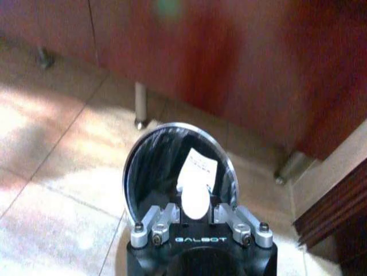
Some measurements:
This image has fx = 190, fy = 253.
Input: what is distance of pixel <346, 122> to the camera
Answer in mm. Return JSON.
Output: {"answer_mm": 505}
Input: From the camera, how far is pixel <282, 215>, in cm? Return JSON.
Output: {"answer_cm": 69.2}
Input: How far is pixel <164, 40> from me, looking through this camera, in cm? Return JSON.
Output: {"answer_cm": 50.6}
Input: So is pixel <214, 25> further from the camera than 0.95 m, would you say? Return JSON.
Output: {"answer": false}
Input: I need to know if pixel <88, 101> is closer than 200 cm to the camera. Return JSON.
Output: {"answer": true}
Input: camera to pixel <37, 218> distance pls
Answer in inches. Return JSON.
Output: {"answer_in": 20.8}
